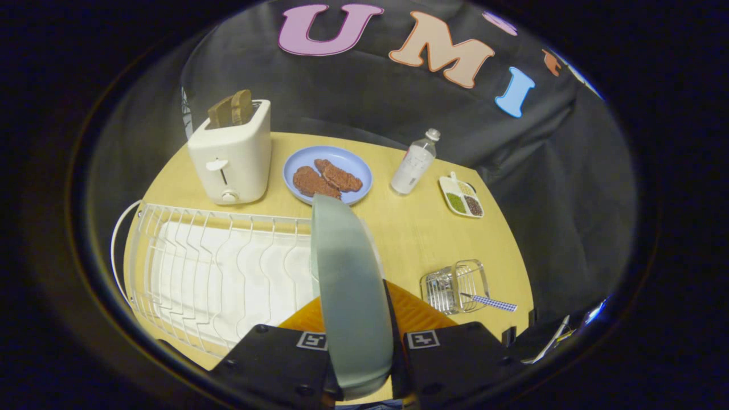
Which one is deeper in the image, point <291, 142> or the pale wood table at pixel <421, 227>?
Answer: Of the pair the pale wood table at pixel <421, 227> and point <291, 142>, the one farther out is point <291, 142>.
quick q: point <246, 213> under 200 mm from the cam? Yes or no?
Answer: no
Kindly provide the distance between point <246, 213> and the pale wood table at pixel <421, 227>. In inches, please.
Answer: The straight-line distance between point <246, 213> and the pale wood table at pixel <421, 227> is 15.5 in.
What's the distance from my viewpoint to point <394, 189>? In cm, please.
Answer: Seen from the camera, point <394, 189> lies at a depth of 47.3 cm.
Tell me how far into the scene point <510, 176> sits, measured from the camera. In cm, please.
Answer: The camera is separated from point <510, 176> by 87.6 cm.
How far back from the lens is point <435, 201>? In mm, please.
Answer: The camera sees point <435, 201> at a depth of 515 mm.
